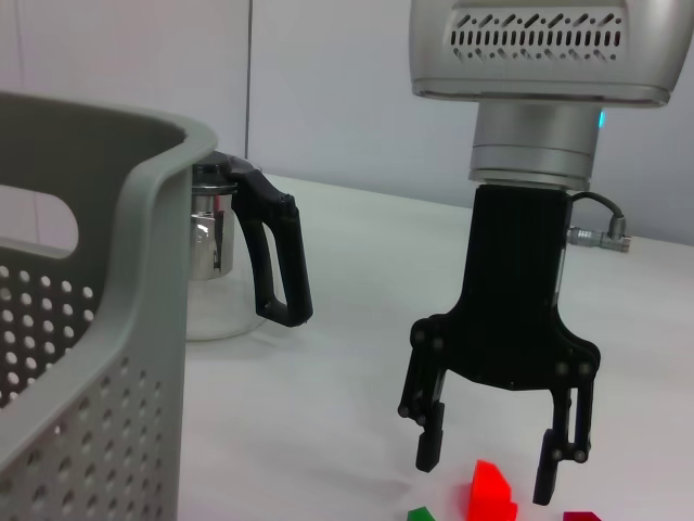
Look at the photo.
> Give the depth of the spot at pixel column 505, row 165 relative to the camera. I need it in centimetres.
27.7 cm.
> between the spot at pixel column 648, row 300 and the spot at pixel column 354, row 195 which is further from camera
The spot at pixel column 354, row 195.
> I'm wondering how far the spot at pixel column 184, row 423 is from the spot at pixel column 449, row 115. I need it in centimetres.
53.3 cm.
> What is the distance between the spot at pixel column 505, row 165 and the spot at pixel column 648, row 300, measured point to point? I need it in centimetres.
38.3 cm.
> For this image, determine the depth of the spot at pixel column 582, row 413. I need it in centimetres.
29.7 cm.
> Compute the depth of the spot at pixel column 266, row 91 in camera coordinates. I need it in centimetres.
81.9 cm.
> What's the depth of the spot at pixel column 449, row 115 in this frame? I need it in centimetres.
78.6 cm.
